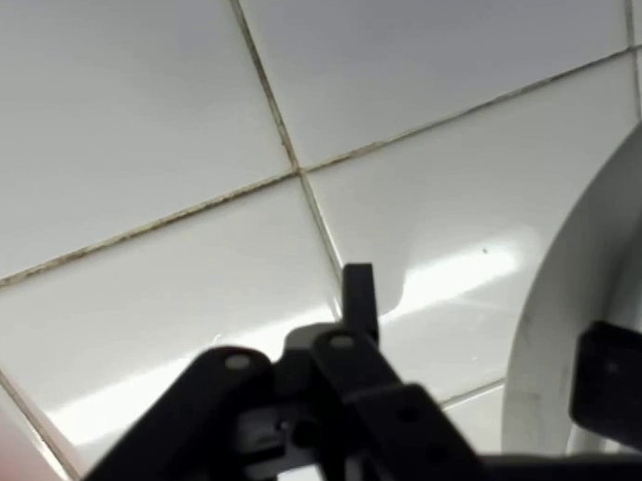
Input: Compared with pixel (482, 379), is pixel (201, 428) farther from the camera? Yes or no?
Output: No.
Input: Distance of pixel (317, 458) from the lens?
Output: I'd estimate 4.8 inches.
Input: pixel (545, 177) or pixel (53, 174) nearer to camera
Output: The closer one is pixel (53, 174).
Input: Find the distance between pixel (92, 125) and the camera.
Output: About 7.5 inches from the camera.
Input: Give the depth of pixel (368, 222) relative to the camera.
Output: 8.7 inches from the camera.
